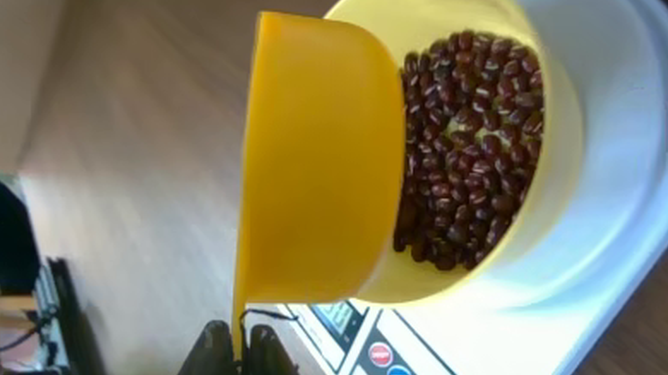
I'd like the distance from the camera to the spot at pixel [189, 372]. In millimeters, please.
73

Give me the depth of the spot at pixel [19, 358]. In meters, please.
0.592

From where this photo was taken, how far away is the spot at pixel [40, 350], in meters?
0.605

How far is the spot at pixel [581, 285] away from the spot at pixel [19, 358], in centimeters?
60.4

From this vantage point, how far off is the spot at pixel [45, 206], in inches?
30.0

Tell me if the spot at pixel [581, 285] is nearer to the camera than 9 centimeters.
nope

